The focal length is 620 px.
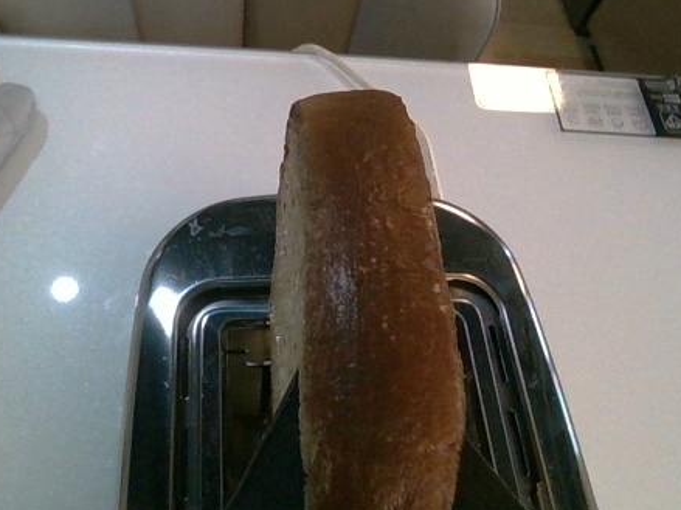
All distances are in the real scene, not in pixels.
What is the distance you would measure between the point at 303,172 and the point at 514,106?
0.515 meters

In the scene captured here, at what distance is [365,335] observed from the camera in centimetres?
6.8

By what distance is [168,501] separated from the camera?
0.619 ft

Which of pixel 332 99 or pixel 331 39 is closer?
pixel 332 99

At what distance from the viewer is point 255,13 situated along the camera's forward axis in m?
0.676

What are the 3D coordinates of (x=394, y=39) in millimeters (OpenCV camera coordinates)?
(58, -233, 660)

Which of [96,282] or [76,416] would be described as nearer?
[76,416]

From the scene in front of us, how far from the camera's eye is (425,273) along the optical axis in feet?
0.240

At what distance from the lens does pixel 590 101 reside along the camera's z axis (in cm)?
57.2

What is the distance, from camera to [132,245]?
1.437 feet

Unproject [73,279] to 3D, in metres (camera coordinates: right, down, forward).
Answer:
(-0.185, 0.017, 0.418)

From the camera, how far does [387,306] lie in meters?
0.070

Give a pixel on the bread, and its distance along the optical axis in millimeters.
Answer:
(363, 327), 68 millimeters

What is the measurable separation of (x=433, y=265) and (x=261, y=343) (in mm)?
157

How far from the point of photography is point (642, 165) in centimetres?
55.0

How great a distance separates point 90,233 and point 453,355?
0.416 metres

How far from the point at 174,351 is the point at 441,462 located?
162 mm

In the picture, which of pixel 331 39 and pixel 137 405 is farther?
pixel 331 39
